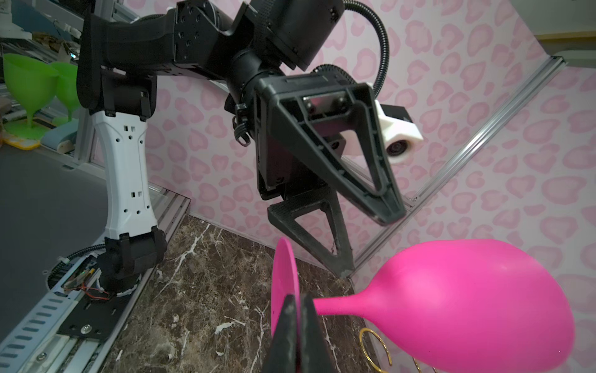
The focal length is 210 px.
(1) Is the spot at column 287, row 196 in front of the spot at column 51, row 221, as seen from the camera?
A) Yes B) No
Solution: A)
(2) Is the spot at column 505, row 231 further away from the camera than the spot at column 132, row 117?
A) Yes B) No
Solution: A)
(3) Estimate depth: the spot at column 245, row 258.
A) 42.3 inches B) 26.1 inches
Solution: B)
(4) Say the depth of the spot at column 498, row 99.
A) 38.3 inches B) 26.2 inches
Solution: B)
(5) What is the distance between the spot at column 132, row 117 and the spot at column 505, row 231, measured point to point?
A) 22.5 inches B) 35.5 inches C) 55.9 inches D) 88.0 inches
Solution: B)
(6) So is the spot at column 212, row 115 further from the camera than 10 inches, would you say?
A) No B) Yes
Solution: B)
